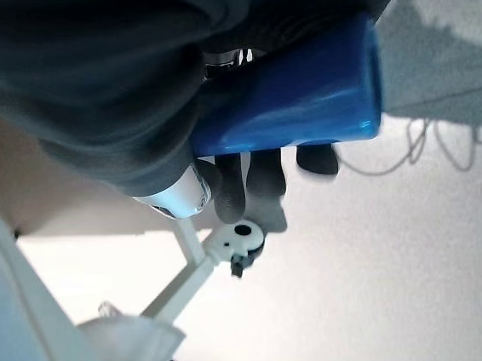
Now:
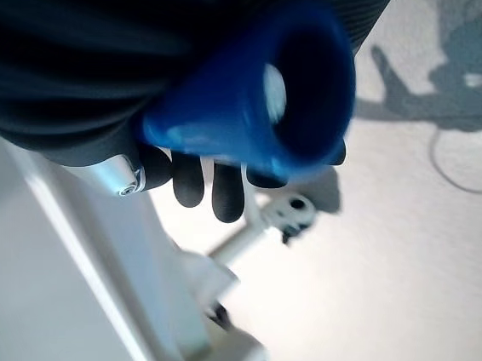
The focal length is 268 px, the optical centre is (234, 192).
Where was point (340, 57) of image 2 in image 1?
on the gripper
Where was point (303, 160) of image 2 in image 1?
on the gripper
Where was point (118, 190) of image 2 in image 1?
on the gripper
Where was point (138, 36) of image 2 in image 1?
on the gripper
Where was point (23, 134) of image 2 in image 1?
on the gripper
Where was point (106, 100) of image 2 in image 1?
on the gripper
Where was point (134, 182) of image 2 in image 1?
on the gripper
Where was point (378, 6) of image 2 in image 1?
on the gripper
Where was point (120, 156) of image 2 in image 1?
on the gripper
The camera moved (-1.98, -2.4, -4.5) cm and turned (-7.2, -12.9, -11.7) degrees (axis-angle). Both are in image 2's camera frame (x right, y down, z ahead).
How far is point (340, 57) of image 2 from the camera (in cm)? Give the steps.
In image 1: it moves with the camera, so can't triangulate
Estimated depth: about 6.1 cm
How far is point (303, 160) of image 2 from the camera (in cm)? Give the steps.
In image 1: it moves with the camera, so can't triangulate
Estimated depth: about 6.2 cm
